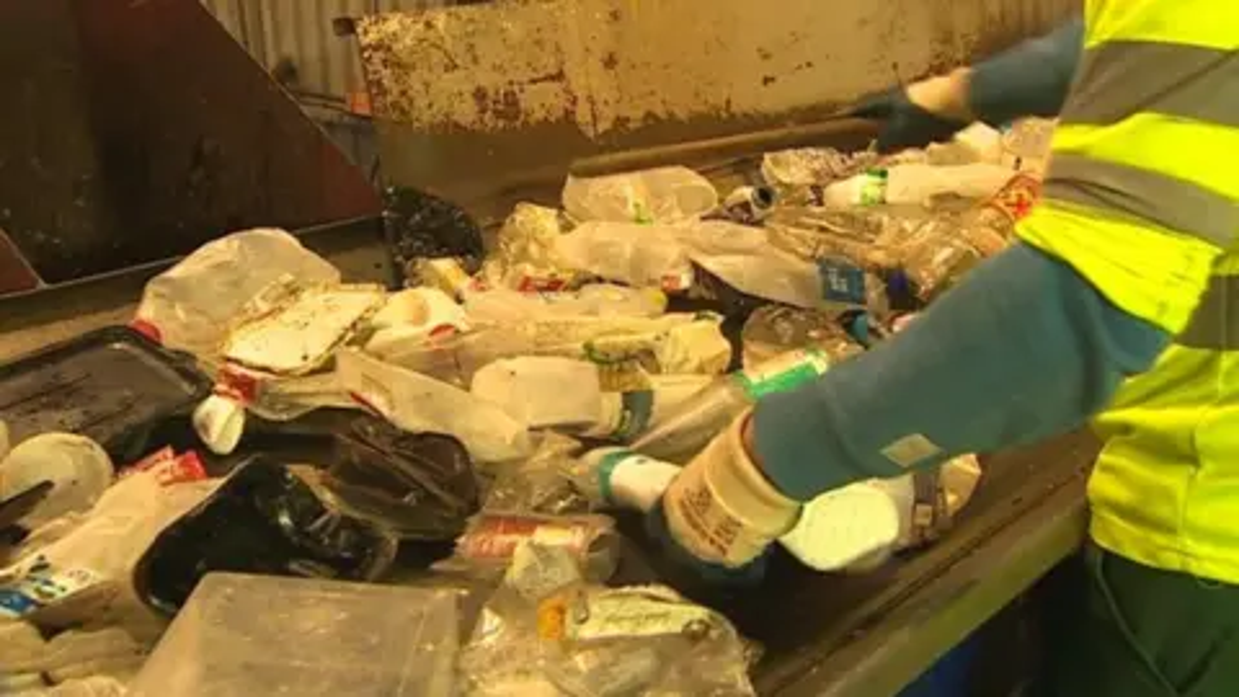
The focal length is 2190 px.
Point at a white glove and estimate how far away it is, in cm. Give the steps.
Pixel: (726, 504)
Edges: (718, 434), (736, 566)
Size in the image = sqrt((736 - 718)**2 + (566 - 434)**2) = 133 px
Physical size ~ 11.0 cm
Distance from the camera = focal length * physical size / size in the image = 2190 * 11.0 / 133 = 181.1 cm
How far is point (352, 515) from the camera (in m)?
1.954
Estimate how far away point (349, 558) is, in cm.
190.3
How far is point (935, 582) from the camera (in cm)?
199.3
